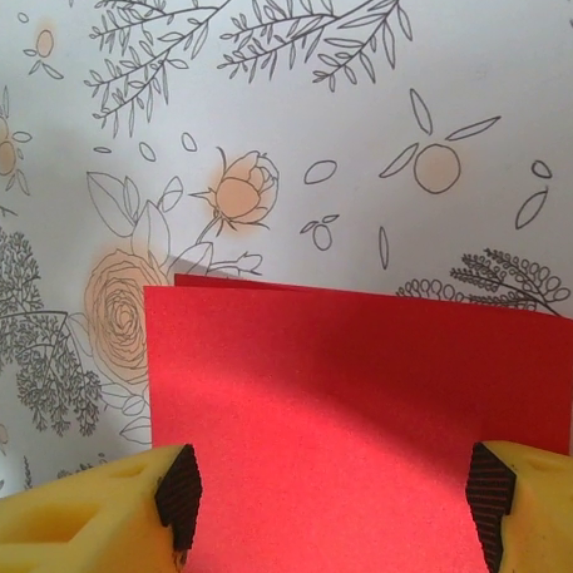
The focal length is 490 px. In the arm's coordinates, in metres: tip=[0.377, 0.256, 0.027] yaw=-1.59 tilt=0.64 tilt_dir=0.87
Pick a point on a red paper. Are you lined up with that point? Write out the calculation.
Red paper: pixel (334, 410)
Spot straight below the gripper: (363, 445)
Gap right in the picture ≈ -0.007 m
Gap up in the picture ≈ 0.007 m
Picture right, in the arm's axes = (cos(yaw), sin(yaw)) = (cos(-1.59), sin(-1.59)) = (-0.019, -1.000)
Picture up, in the arm's axes = (-sin(yaw), cos(yaw)) = (1.000, -0.019)
Move = gap right · picture right + gap up · picture up = -0.007 · (-0.019, -1.000) + 0.007 · (1.000, -0.019) = (0.007, 0.007) m
Target = tip + move = (0.377, 0.256) + (0.007, 0.007) = (0.384, 0.263) m
Length of the move = √(0.007² + 0.007²) = 0.010 m
Lined up (within 0.02 m)? 0.010 < 0.02, so yes
